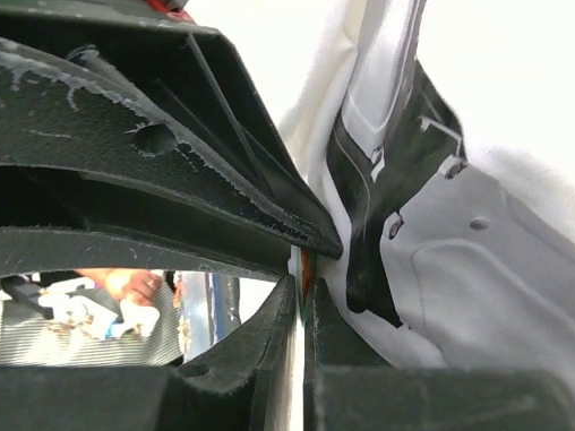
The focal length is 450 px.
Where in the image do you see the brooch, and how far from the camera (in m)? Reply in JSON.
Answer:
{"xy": [305, 268], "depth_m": 0.149}

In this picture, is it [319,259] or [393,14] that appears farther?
[319,259]

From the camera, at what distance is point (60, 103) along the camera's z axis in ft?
0.24

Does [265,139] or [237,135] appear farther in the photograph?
[265,139]

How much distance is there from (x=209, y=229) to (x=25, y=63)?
7.5 centimetres

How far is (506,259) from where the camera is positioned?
81mm

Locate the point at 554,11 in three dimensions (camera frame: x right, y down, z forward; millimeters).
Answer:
(44, -33, 71)

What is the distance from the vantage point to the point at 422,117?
0.10 meters

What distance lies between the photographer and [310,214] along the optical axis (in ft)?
0.46

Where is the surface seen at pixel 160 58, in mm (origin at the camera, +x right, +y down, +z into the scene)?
(-32, -40, 116)

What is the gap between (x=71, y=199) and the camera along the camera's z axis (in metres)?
0.11

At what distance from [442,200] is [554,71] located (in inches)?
1.33

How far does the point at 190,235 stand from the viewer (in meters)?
0.13

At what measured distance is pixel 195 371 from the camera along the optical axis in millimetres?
73

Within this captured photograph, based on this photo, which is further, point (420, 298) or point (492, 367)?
point (420, 298)

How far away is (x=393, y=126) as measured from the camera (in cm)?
11.9

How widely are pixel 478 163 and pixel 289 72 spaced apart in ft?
0.29

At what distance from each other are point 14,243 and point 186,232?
0.138 feet
